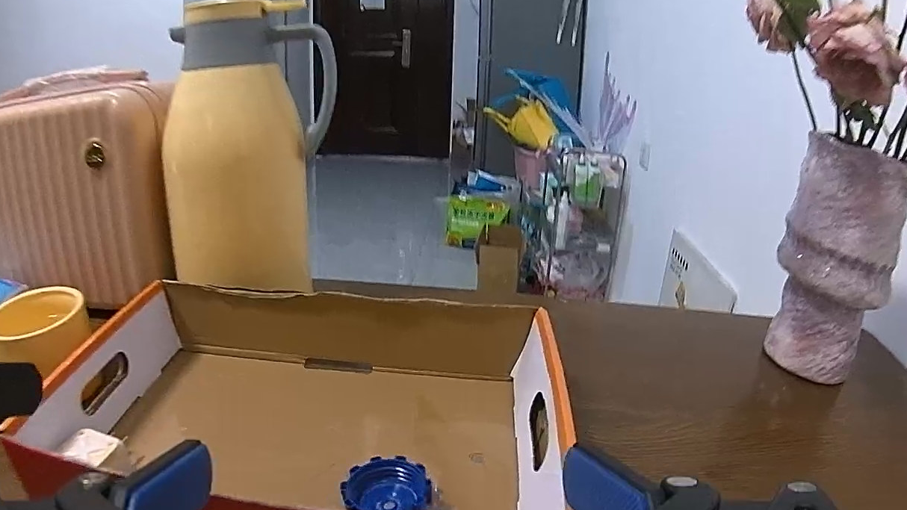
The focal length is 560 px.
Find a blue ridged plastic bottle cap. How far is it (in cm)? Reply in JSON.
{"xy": [385, 490], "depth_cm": 31.9}
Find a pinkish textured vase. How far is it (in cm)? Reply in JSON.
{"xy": [837, 270], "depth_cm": 38.9}
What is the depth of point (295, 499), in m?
0.340
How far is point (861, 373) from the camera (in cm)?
45.7
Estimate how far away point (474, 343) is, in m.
0.448
